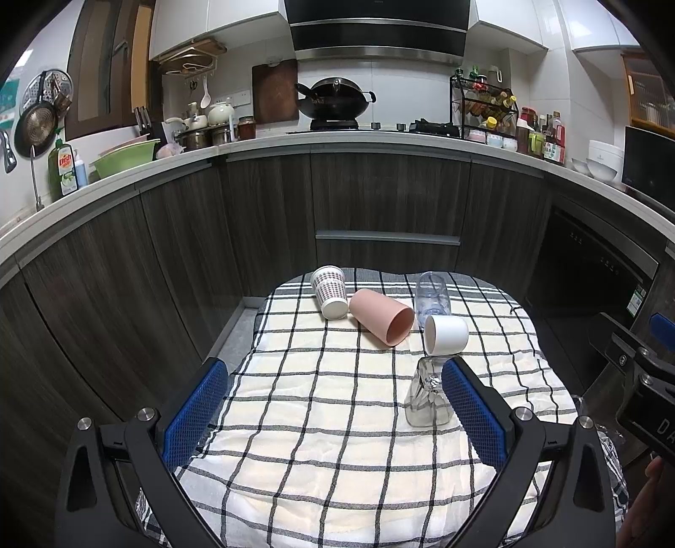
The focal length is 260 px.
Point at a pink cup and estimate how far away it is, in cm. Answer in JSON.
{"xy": [387, 318], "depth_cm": 41.0}
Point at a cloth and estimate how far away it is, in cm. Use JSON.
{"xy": [310, 453], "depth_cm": 27.9}
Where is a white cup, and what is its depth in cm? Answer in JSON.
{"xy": [446, 334], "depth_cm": 38.2}
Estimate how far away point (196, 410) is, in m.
0.073
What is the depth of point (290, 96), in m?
1.157
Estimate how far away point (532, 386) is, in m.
0.322
